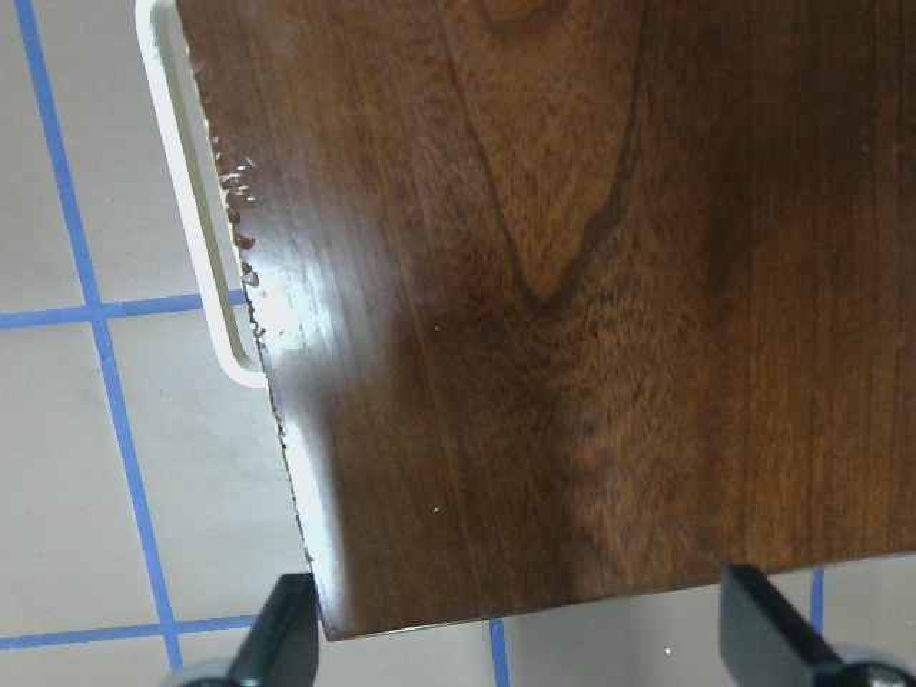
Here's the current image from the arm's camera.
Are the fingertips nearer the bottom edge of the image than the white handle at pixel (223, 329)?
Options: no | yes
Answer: yes
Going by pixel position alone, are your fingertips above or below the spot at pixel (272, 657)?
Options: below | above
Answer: above
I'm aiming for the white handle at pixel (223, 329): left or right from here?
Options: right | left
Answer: left
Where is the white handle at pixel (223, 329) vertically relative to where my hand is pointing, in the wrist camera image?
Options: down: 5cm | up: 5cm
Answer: up: 5cm
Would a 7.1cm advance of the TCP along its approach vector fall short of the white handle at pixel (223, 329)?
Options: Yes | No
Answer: Yes
